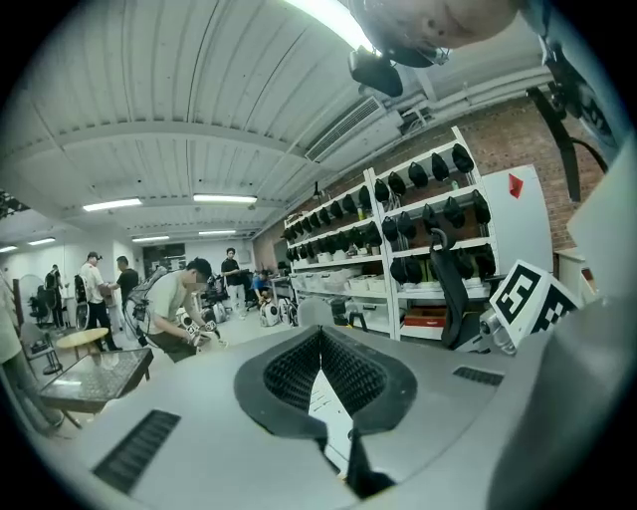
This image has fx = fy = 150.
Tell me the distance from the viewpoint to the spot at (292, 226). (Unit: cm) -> 288.9 cm.
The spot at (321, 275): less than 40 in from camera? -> No.
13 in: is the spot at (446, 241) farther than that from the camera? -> Yes.
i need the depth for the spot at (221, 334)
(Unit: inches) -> 93.2 in.
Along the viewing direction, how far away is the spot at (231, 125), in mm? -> 1452 mm.
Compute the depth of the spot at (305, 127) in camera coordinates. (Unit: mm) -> 1804 mm.
